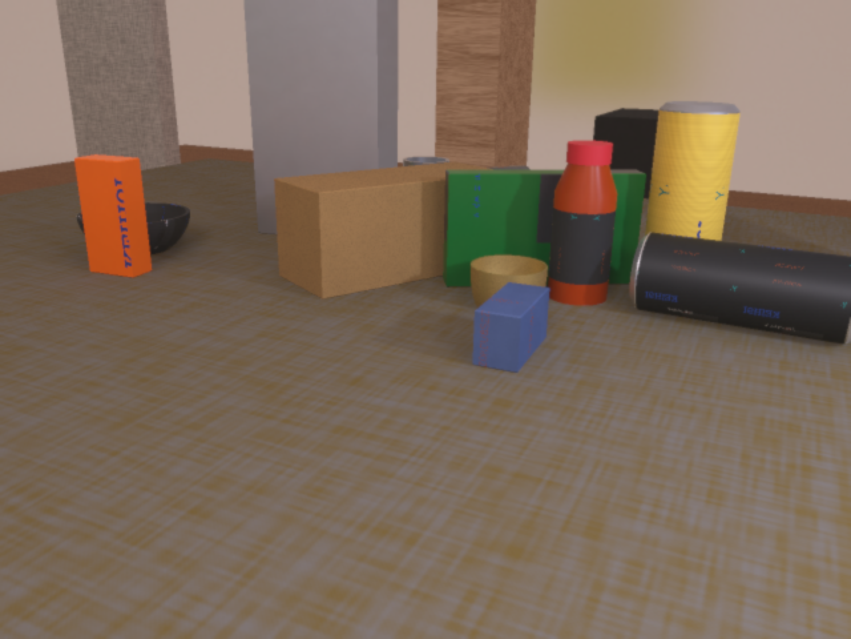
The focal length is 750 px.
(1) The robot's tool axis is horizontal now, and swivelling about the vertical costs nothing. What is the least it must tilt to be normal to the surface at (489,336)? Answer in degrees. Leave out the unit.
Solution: 0
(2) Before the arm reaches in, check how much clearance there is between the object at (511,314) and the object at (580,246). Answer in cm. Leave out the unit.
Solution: 7.1
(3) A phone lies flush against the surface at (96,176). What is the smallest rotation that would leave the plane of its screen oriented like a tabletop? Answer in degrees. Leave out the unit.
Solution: 90
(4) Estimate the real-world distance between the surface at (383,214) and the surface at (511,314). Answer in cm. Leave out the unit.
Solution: 17.0
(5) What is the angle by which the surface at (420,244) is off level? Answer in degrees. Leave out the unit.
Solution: 90
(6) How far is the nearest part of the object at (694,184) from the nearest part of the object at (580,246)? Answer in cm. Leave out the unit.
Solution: 3.3
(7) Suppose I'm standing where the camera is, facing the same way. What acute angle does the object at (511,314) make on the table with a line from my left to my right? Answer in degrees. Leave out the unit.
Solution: 66
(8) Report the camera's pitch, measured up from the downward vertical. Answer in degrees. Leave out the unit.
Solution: 70
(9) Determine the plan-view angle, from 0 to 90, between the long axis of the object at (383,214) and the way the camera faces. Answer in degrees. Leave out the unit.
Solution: 54
